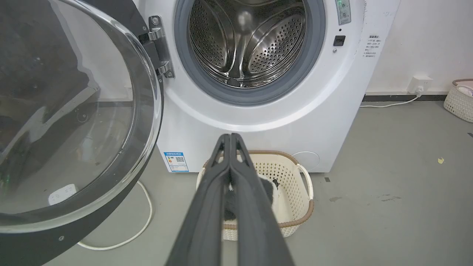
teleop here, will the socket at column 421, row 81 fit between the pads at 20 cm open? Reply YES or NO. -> YES
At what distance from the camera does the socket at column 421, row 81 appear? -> Approximately 94.3 cm.
